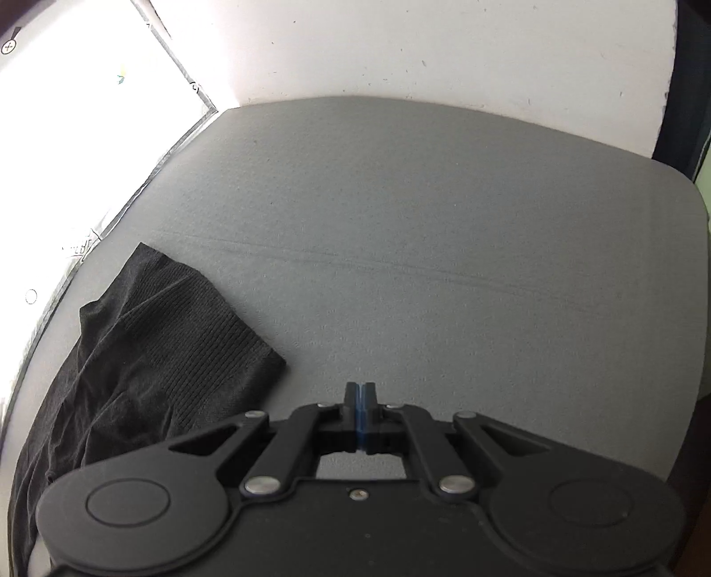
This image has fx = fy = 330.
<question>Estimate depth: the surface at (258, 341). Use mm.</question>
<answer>224 mm.</answer>
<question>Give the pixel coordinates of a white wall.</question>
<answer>(445, 53)</answer>
